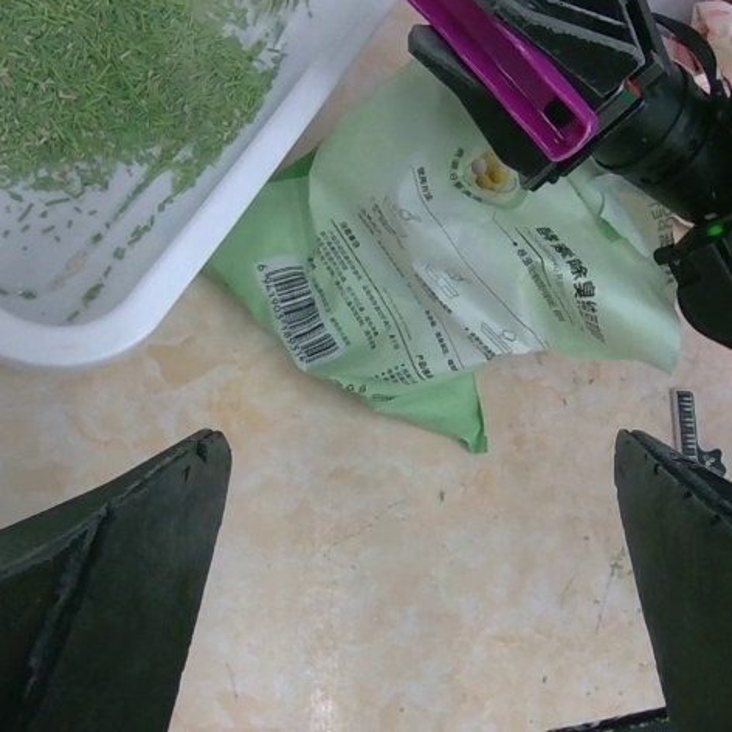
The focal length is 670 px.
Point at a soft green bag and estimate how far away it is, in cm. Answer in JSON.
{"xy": [416, 270], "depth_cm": 37.7}
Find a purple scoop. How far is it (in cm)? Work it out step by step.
Position in the image: (512, 69)
Edges: (478, 78), (521, 40)
Apparent span = sqrt((521 - 478)^2 + (78 - 40)^2) = 57 px
True span ≈ 2.1 cm
Depth = focal length * true span / apparent span = 670 * 2.1 / 57 = 24.7 cm
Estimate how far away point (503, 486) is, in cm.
50.8
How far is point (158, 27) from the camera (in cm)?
44.3
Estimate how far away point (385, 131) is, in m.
0.36
